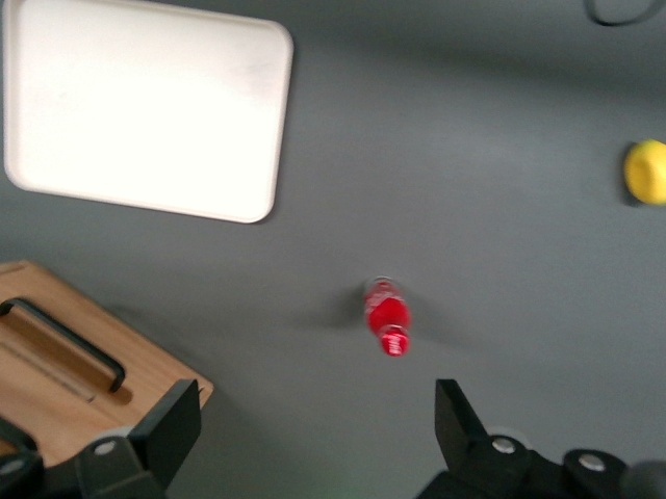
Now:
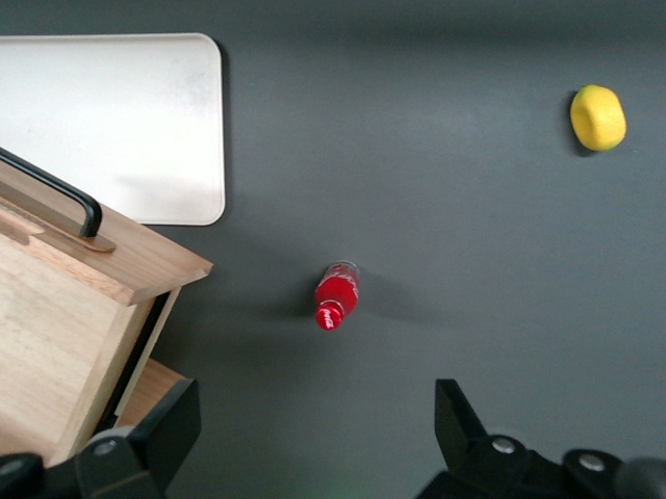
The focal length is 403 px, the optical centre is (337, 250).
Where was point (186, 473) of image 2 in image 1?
[188, 473]
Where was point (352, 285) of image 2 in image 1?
[407, 308]
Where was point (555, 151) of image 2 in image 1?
[605, 197]
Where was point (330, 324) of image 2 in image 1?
[397, 351]
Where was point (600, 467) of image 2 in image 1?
on the gripper
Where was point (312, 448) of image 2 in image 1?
[323, 458]
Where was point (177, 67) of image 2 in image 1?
[240, 53]
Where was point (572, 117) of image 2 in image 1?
[628, 168]
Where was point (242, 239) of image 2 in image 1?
[284, 242]
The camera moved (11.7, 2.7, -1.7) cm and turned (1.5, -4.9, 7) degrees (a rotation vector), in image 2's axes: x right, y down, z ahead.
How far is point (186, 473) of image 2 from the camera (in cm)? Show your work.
Match in image 1: (188, 473)
Lens distortion: small
Corrected for the turn = (188, 473) rotated by (-1.5, 4.9, -7) degrees = (252, 496)
Shift in x = 252 - 186 = 66 px
Pixels from centre = 252 - 337 = -85 px
Depth = (focal length · move right - pixels from centre · move ahead) / shift = (403 · 11.7 - (-85) · (-1.7)) / 66 = (4715.1 - 144.5) / 66 = 4570.6 / 66 = 69.3 cm
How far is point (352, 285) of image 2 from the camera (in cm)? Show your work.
Match in image 1: (407, 308)
Lens distortion: small
Corrected for the turn = (407, 308) rotated by (-1.5, 4.9, -7) degrees = (451, 309)
Shift in x = 451 - 352 = 99 px
Pixels from centre = 451 - 337 = 114 px
Depth = (focal length · move right - pixels from centre · move ahead) / shift = (403 · 11.7 - 114 · (-1.7)) / 99 = (4715.1 - (-193.8)) / 99 = 4908.9 / 99 = 49.6 cm
